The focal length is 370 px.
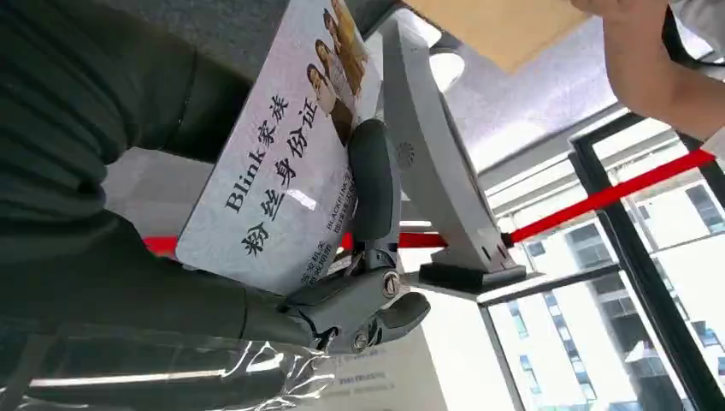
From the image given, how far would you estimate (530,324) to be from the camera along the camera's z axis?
3.695 metres

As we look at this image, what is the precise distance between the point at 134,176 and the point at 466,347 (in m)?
3.005

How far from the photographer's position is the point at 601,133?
311.3 cm

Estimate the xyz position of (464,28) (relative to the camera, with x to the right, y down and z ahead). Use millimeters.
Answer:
(117, -207, 424)

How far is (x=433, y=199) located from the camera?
4.024 feet

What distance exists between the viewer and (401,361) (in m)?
3.191

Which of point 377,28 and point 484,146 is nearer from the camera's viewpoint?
point 377,28

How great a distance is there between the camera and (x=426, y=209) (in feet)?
4.076

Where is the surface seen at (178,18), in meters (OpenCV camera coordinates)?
(-0.583, -0.599, 1.156)

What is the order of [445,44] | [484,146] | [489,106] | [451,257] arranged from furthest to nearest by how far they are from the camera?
[484,146], [489,106], [445,44], [451,257]

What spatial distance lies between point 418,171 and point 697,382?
2.875 metres

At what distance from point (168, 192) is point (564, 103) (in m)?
2.650

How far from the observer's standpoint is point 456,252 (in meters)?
1.164

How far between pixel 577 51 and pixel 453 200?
1.462 meters

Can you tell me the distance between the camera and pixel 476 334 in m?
3.643

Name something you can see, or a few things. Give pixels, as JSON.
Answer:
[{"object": "card", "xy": [286, 163]}]

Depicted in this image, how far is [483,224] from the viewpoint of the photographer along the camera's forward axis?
1256 mm

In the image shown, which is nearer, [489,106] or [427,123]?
[427,123]
